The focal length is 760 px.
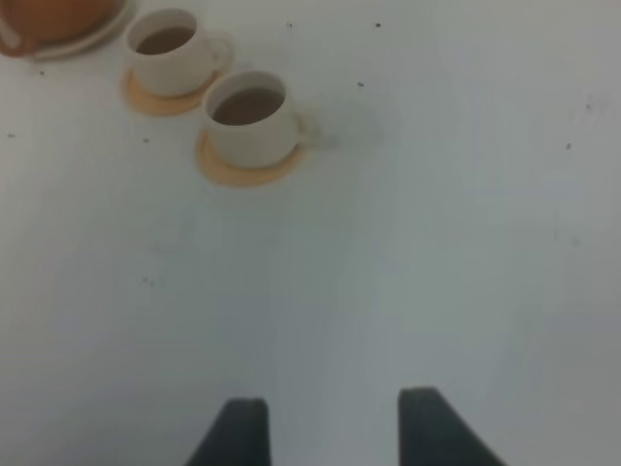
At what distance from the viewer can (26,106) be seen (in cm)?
58.7

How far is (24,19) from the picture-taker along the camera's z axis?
0.592 metres

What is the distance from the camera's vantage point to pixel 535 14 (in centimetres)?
59.5

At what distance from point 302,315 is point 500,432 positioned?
12.4 centimetres

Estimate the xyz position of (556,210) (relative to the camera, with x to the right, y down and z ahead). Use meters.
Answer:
(0.149, -0.014, 0.468)

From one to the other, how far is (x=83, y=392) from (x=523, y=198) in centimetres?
28.4

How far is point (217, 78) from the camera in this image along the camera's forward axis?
0.568 metres

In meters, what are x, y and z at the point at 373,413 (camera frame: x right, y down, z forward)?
(0.032, 0.092, 0.392)

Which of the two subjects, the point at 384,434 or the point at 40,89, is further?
the point at 40,89

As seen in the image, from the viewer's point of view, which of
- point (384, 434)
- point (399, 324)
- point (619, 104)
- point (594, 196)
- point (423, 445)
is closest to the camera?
point (423, 445)

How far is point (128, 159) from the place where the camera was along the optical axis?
0.537m

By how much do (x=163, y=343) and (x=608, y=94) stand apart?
1.118 feet

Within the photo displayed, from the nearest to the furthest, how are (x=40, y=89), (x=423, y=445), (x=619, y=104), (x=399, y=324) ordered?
(x=423, y=445) → (x=399, y=324) → (x=619, y=104) → (x=40, y=89)

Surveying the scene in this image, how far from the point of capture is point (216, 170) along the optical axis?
515mm

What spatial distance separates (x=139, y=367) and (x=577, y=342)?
0.237 metres

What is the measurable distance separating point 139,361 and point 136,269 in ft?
0.220

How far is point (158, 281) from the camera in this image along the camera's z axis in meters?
0.463

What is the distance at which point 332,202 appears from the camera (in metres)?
0.491

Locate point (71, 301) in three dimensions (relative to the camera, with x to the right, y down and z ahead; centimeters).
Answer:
(-14.4, 4.1, 46.0)

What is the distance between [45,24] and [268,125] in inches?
9.09

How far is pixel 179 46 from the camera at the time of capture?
564 mm

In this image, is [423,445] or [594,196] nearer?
[423,445]

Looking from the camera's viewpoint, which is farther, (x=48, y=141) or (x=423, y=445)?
(x=48, y=141)
